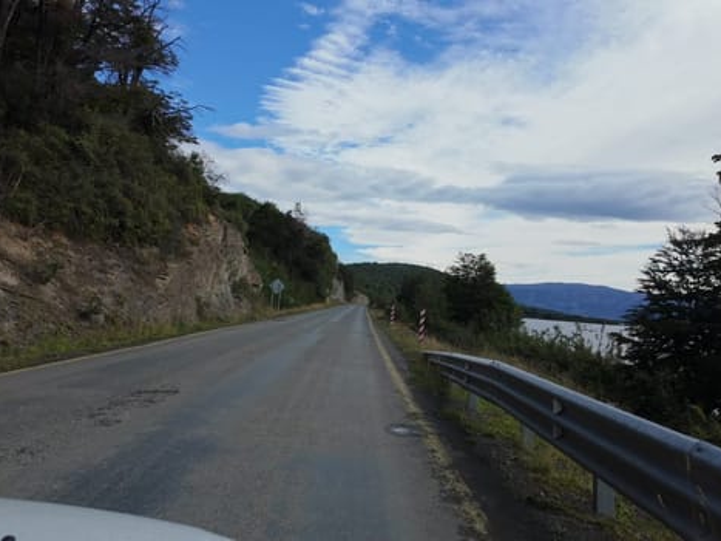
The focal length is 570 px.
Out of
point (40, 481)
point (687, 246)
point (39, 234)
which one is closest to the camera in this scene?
point (40, 481)

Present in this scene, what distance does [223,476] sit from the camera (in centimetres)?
459

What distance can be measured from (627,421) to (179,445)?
13.1 ft

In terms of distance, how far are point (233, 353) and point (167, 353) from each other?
5.01 feet

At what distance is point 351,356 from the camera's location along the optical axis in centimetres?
1519

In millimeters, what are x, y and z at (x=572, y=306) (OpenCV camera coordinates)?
(22899, 3933, 60579)

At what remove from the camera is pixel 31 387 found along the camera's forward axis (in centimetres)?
815

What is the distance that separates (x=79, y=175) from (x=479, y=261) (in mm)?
41198

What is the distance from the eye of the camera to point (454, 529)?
3.77 m

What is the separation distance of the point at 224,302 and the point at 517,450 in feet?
97.6

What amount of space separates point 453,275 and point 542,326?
22524mm

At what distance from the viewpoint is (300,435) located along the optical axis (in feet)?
20.0

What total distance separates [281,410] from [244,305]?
107ft

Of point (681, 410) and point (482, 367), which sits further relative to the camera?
point (681, 410)

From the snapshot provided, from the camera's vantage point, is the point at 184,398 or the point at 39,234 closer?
the point at 184,398

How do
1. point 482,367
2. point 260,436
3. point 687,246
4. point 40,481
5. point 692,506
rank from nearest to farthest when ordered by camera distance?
1. point 692,506
2. point 40,481
3. point 260,436
4. point 482,367
5. point 687,246

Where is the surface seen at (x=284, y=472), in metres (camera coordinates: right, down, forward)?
(-0.64, 1.70, 4.79)

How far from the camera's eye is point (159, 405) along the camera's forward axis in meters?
7.23

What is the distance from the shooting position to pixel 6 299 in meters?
13.3

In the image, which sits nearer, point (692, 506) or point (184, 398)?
point (692, 506)

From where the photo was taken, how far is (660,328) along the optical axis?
20.7 meters

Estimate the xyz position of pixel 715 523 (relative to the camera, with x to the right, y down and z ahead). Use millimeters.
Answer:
(1623, 1154, 2540)

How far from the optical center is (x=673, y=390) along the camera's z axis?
19055mm
